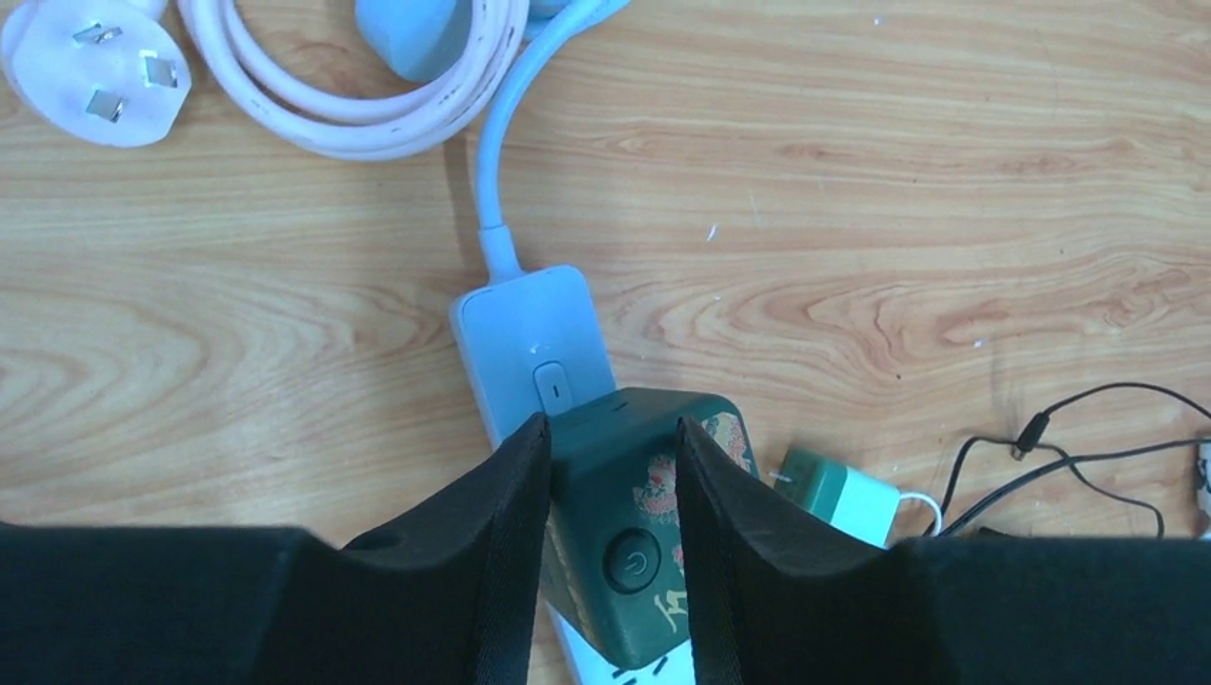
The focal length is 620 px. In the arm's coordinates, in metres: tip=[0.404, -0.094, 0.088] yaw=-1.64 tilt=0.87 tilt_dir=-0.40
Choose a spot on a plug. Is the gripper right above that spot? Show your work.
Plug: at (94, 57)
Going straight down, the gripper lands at: (613, 425)
Offset right in the image ~ -0.118 m
Offset up in the image ~ 0.089 m
Image right, in the arm's axes = (cos(yaw), sin(yaw)) = (cos(-1.64), sin(-1.64)) = (-0.069, -0.998)
Image up, in the arm's axes = (-sin(yaw), cos(yaw)) = (0.998, -0.069)
Move = offset right * image right + offset up * image up = -0.118 * (-0.069, -0.998) + 0.089 * (0.998, -0.069) = (0.097, 0.112) m
Goal = tip + move = (0.404, -0.094) + (0.097, 0.112) = (0.501, 0.018) m
Length of the move = sqrt(0.097**2 + 0.112**2) = 0.148 m
Lined up (within 0.02 m)? 0.148 >= 0.02, so no
